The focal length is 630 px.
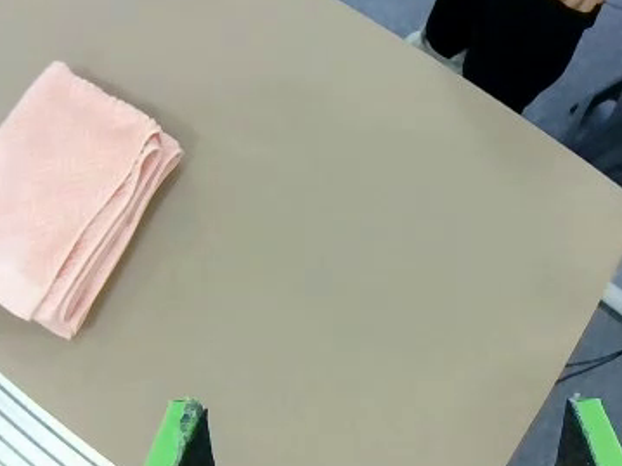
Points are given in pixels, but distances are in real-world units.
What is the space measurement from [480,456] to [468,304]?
172 mm

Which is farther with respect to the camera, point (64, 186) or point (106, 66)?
point (106, 66)

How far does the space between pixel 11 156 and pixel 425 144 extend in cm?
47.4

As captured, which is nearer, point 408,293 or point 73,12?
point 408,293

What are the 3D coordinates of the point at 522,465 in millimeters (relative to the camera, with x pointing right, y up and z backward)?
(554, -616, -1518)

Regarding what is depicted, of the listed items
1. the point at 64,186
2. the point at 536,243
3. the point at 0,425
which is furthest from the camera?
the point at 0,425

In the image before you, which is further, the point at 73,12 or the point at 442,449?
the point at 73,12

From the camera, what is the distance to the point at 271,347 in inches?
26.25

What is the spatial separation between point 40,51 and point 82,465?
1.782 ft

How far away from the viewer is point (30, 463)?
0.767 m

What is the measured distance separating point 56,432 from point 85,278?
0.919ft

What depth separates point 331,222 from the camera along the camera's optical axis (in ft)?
2.282

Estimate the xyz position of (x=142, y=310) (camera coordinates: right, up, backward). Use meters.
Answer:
(-0.186, -0.084, -0.671)

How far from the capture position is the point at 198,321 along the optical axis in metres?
0.671

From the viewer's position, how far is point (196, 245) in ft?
2.254

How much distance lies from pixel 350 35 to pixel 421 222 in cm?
24.8

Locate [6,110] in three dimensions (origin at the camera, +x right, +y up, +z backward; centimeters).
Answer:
(-38.5, 15.5, -71.7)

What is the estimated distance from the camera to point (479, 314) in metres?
0.677

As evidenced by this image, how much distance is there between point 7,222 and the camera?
0.628 meters

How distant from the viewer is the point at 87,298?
0.648 meters

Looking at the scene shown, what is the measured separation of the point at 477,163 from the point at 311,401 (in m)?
0.331

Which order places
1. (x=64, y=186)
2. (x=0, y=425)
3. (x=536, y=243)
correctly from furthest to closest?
(x=0, y=425) → (x=536, y=243) → (x=64, y=186)

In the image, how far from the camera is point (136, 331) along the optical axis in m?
0.667
